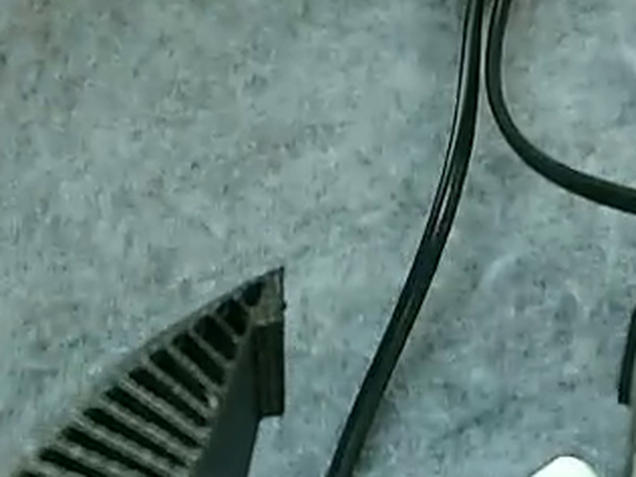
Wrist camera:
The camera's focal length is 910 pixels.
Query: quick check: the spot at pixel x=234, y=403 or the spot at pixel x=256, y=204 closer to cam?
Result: spot at pixel x=234, y=403
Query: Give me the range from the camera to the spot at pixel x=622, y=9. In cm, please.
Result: 25.7
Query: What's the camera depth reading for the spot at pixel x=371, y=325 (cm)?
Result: 25.1
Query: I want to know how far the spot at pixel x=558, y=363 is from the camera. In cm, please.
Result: 23.2
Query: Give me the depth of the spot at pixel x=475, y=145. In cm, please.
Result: 25.6
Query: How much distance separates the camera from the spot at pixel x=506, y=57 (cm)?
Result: 26.2
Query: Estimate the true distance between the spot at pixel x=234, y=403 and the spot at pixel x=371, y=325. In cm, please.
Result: 13.8
